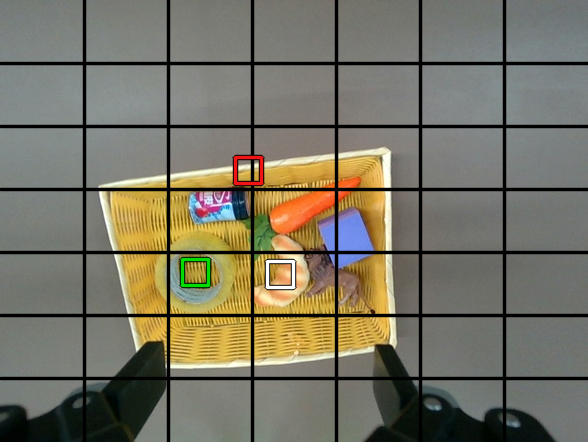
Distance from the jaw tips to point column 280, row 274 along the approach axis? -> 36.6 centimetres
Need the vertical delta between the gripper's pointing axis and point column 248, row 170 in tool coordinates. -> up 9.1 centimetres
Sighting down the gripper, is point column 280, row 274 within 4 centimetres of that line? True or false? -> false
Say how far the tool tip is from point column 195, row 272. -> 42.7 centimetres
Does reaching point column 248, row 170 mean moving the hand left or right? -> left
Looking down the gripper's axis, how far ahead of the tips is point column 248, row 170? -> 31.5 centimetres
